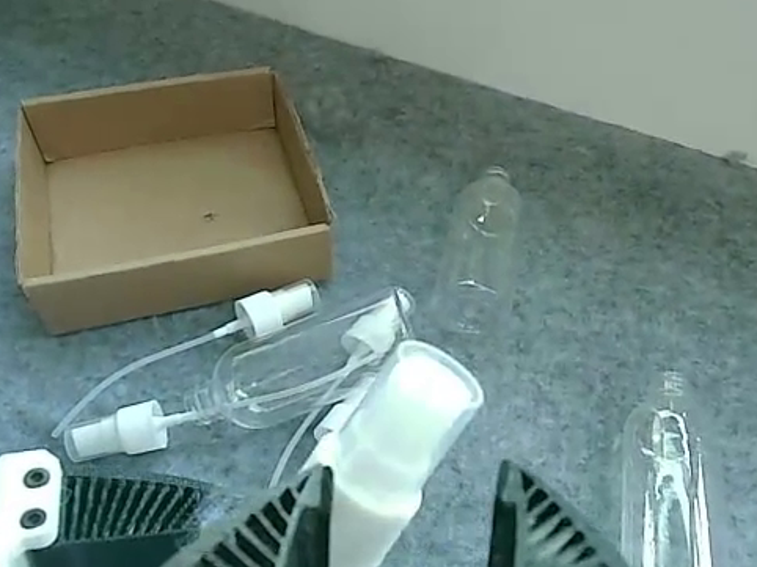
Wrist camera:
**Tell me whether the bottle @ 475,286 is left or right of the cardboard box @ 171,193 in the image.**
right

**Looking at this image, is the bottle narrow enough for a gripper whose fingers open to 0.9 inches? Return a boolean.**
false

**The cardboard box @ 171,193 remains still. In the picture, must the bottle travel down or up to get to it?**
up

